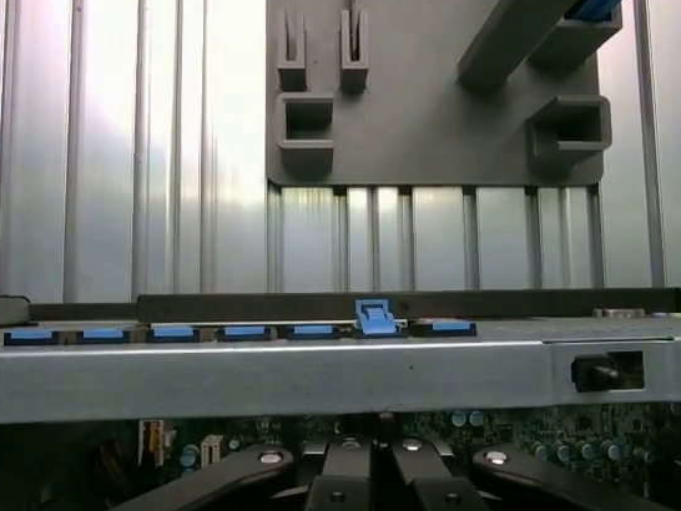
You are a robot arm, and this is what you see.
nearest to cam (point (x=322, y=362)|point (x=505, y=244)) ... Point (x=322, y=362).
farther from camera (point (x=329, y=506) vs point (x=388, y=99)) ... Point (x=388, y=99).
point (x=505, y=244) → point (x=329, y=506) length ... 9.8in.
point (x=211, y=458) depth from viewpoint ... 10.0in.
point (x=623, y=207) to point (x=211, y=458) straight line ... 11.3in.
